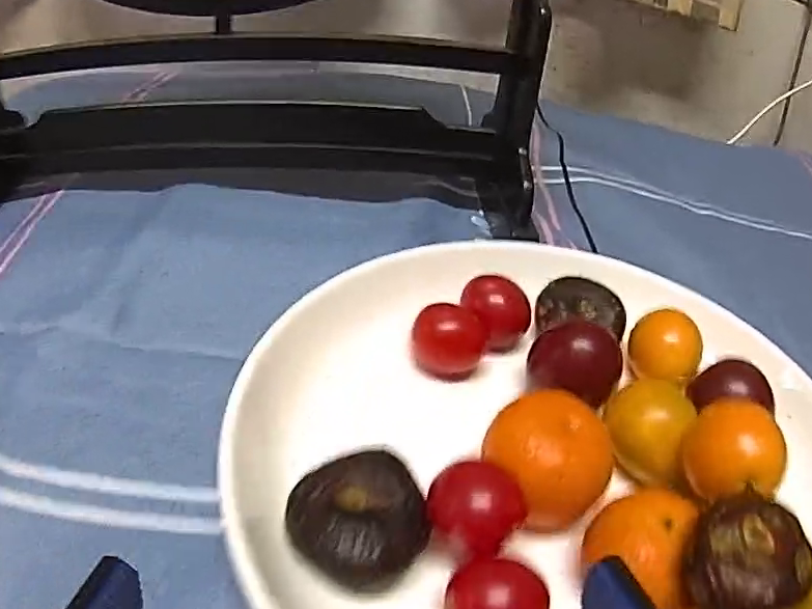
Someone sharing the camera's viewpoint is told to glance toward the orange seen at (544,439). With 12 o'clock straight ahead, should they glance nearer 9 o'clock or 3 o'clock?
Answer:
3 o'clock
Which way must the camera pan, left or right, for the orange seen at (544,439) to leave the frame without ever passing the middle?
Answer:
left
